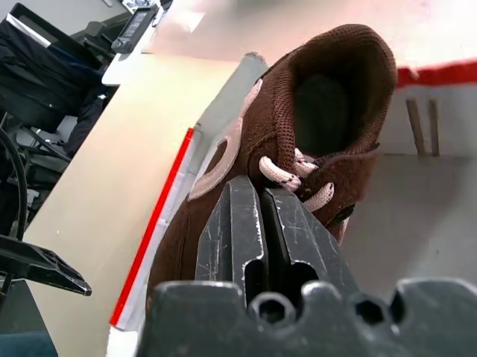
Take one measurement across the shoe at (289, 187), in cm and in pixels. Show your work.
True size ≈ 5.8 cm
Endpoints: (218, 144), (346, 222)
Size in pixels = √((346 − 218)² + (222 − 144)²) = 150 px
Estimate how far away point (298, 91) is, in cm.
11.5
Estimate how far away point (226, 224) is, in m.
0.071
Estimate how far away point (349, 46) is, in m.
0.102
